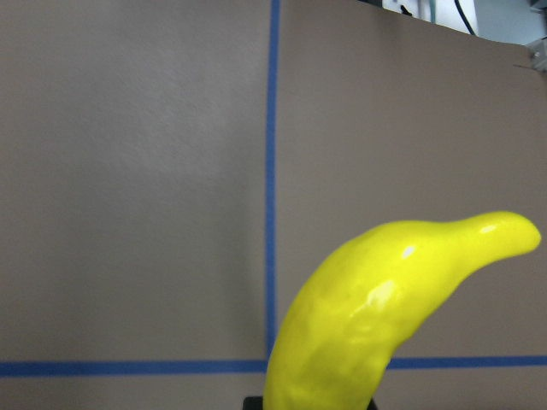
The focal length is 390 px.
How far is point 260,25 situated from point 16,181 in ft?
0.913

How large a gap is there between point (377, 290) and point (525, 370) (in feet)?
1.194

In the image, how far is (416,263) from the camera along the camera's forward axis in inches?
4.79

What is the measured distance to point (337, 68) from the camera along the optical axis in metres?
0.428

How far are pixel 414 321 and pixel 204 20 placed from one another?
378 millimetres

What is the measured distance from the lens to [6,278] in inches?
11.65

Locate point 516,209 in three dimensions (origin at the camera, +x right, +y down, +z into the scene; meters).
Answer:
(0.269, 0.007, 0.436)

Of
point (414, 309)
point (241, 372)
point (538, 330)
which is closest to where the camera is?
point (414, 309)

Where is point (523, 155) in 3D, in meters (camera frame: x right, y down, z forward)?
(0.293, -0.057, 0.462)

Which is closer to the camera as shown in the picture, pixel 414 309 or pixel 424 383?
pixel 414 309

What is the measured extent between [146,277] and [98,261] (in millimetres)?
39

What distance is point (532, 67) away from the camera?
508 mm

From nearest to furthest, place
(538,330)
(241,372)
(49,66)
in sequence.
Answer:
(241,372) < (49,66) < (538,330)

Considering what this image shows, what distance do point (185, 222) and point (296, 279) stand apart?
11.0 cm

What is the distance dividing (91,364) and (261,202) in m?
0.188

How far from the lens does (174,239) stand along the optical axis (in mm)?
335

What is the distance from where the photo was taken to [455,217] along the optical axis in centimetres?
41.3

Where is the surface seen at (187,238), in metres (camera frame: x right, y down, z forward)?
(-0.074, 0.030, 0.338)

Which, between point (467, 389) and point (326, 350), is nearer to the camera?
point (326, 350)

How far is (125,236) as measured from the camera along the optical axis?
1.069ft

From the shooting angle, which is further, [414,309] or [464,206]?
[464,206]

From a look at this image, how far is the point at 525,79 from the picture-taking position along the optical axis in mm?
498

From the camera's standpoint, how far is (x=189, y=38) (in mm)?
394
